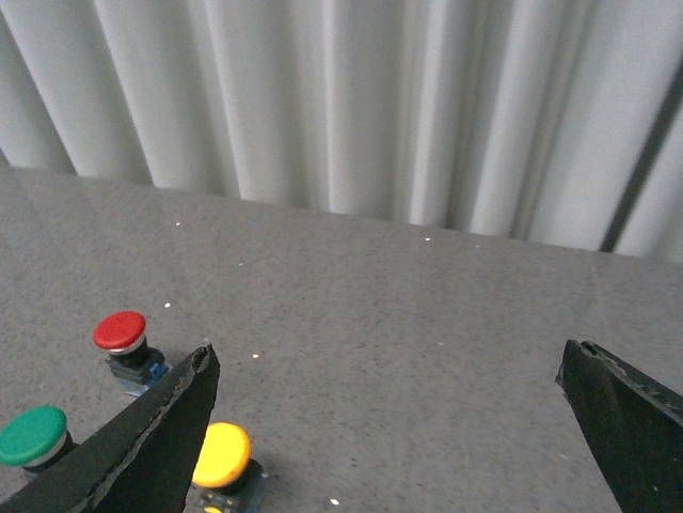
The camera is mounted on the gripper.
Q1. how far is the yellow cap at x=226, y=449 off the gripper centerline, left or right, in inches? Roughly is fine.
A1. About 3 inches left.

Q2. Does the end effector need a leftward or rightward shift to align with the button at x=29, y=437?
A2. Left for the button at x=29, y=437.

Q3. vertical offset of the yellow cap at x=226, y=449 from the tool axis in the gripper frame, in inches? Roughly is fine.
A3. The gripper should go 6 inches down.

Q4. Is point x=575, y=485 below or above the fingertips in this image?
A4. Point x=575, y=485 appears below the fingertips in the image.

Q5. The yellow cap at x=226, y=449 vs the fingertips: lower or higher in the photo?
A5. The yellow cap at x=226, y=449 is lower in the photo.

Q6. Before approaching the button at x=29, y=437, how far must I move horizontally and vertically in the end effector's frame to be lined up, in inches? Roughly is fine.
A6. Shift 8 inches left and 6 inches down.

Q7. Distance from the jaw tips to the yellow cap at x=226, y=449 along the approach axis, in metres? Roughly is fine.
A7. Something like 0.08 metres.

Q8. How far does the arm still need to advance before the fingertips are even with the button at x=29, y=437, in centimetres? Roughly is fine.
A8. Approx. 9 centimetres.

